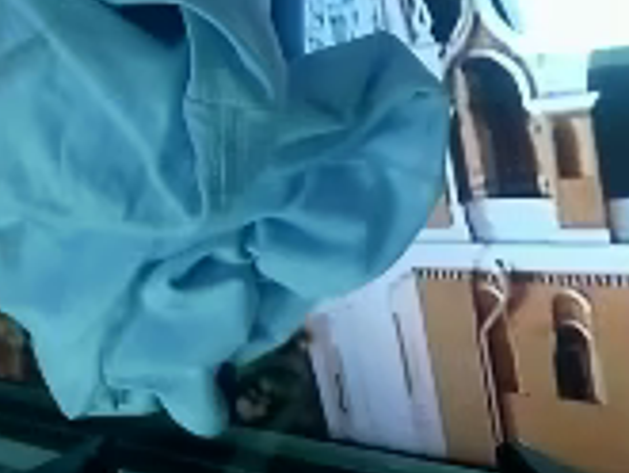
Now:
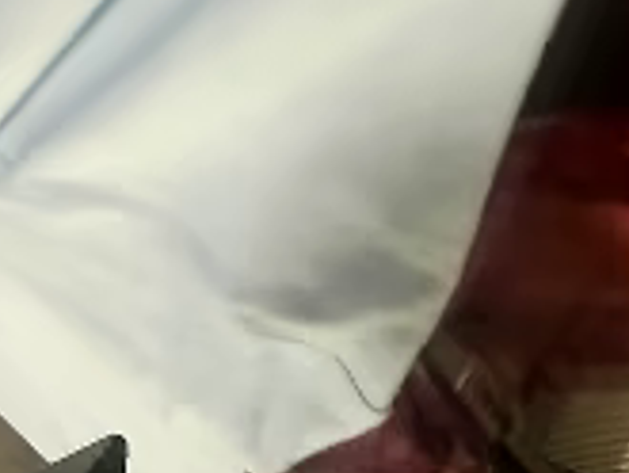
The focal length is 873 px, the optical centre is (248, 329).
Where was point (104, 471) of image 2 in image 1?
on the gripper
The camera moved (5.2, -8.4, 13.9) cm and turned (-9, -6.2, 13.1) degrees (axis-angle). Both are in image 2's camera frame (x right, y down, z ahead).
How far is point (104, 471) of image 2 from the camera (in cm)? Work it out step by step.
In image 1: it moves with the camera, so can't triangulate
Depth by eye: about 15.1 cm
